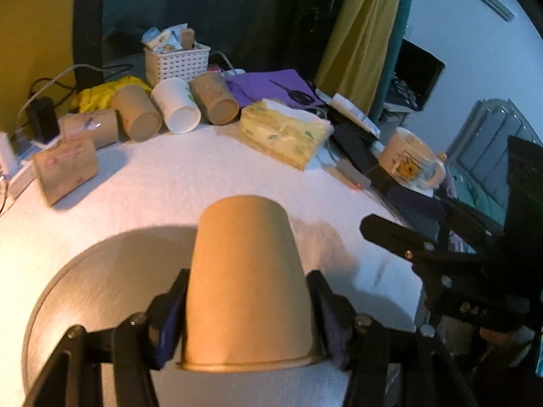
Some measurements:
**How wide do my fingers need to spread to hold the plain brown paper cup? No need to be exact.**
52mm

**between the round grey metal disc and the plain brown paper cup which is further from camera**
the round grey metal disc

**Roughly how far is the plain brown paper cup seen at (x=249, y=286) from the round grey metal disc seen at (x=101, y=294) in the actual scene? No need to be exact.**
163mm

